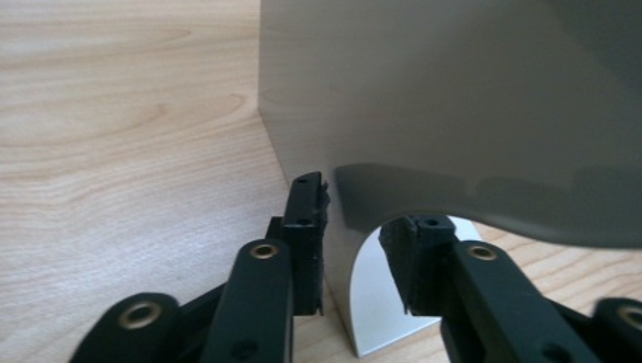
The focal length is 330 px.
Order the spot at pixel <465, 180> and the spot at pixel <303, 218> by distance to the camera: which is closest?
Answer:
the spot at pixel <465, 180>
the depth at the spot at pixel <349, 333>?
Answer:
around 13 centimetres
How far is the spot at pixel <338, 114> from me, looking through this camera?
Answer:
around 9 centimetres
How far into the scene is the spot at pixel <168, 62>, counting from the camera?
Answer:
around 19 centimetres
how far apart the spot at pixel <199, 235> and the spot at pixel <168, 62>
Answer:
around 11 centimetres
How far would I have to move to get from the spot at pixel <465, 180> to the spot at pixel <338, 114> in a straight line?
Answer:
around 4 centimetres
